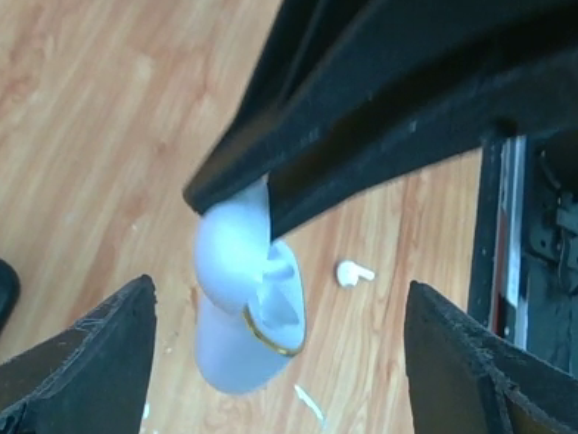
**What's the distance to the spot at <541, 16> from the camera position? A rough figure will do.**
The depth is 5 inches.

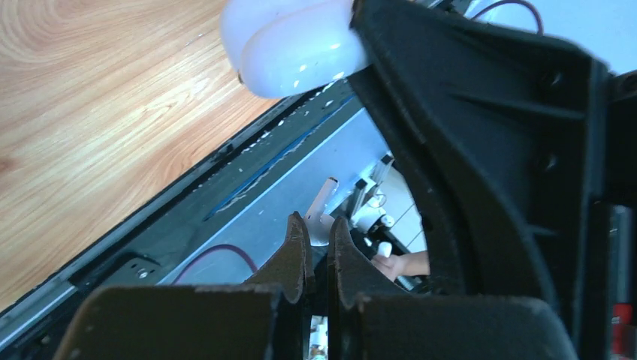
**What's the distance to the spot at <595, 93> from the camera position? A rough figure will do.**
The depth is 4 inches.

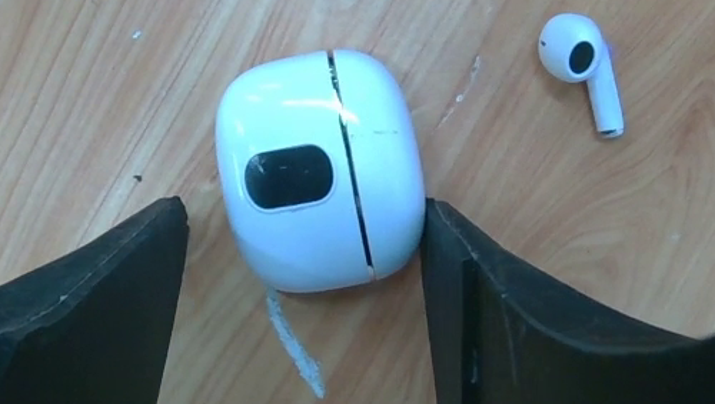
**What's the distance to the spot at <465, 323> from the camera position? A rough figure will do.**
The depth is 4 inches.

